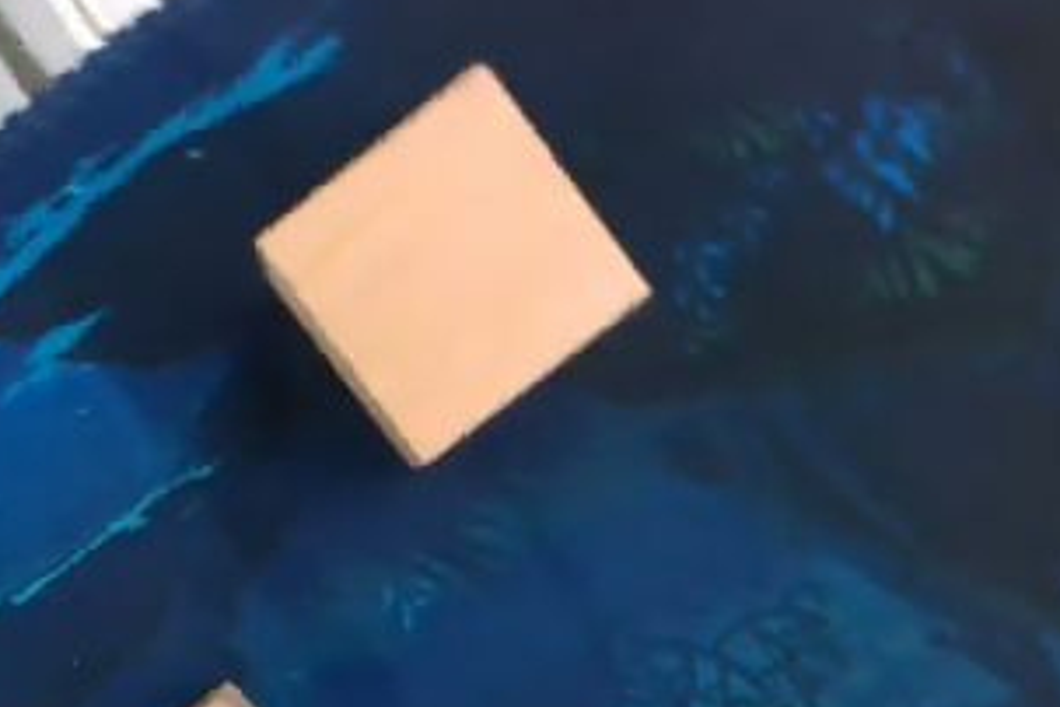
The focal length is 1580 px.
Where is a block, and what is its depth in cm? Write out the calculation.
Position in the image: (449, 271)
Edge pixels: (331, 356), (567, 177)
Apparent size = √((567 - 331)² + (356 - 177)²) = 296 px
True size ≈ 6.5 cm
Depth = focal length · true size / apparent size = 1580 · 6.5 / 296 = 34.7 cm
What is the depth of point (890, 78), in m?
0.409
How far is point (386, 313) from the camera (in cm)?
34.4
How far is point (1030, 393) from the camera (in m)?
0.414
